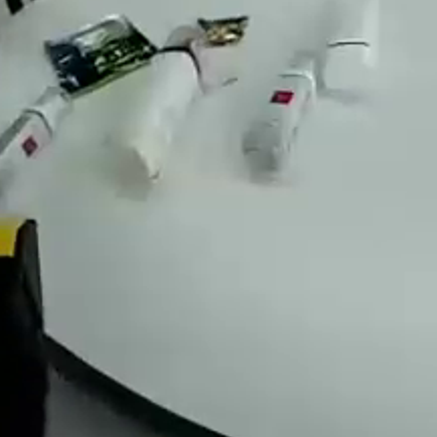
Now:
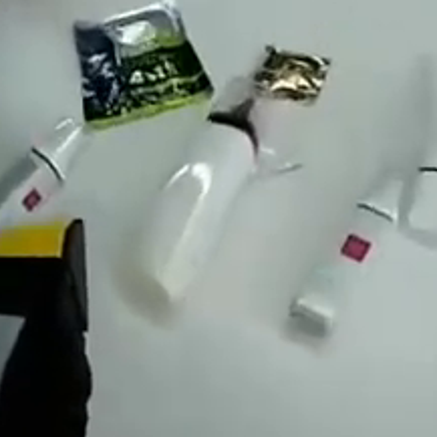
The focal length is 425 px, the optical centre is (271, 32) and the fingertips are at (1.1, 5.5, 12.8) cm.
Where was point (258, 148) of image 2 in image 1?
[201, 74]
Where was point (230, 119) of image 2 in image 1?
[178, 47]
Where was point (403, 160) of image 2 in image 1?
[314, 48]
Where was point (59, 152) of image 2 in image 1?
[47, 107]
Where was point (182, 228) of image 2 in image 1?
[150, 117]
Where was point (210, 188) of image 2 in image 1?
[168, 92]
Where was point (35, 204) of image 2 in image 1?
[32, 149]
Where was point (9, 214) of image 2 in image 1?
[10, 156]
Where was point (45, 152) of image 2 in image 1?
[35, 108]
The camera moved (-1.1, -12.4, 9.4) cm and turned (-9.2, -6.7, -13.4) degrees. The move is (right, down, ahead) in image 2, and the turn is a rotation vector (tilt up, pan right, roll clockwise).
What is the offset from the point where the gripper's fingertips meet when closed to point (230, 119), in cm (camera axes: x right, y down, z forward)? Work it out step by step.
Match in image 1: (178, 47)
Lens distortion: small
Without the rotation = (178, 47) rotated by (9.2, 6.7, 13.4) degrees = (235, -37)
Parallax in y = -37 − 119 = -156 px
Pixels from centre = -37 − 32 = -69 px
Depth = (focal length × move down − pixels from centre × move ahead) ÷ parallax = (425 × (-12.4) − (-69) × 9.4) ÷ (-156) = (-5270 − (-648.6)) ÷ (-156) = -4621.4 ÷ (-156) = 29.6 cm
Right of the camera = (x − centre x) × depth ÷ focal length = (230 − 271) × 29.6 ÷ 425 = -2.9 cm
Down from the camera = (y − centre y) × depth ÷ focal length = (119 − 32) × 29.6 ÷ 425 = 6.1 cm
From the fingertips = (right, down, depth) − fingertips = (-2.9, 6.1, 29.6) − (1.1, 5.5, 12.8) = (-4.0, 0.6, 16.8) cm
Between the fingers? no
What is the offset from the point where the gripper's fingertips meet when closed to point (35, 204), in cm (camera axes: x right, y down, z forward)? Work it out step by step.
Match in image 1: (32, 149)
Lens distortion: too large to triangulate
Depth by eye ≈ 26.1 cm
Right of the camera ≈ -17.5 cm
Down from the camera ≈ 12.8 cm
From the fingertips = (right, down, depth) − fingertips = (-17.5, 12.8, 26.1) − (1.1, 5.5, 12.8) = (-18.6, 7.3, 13.3) cm
Between the fingers? no
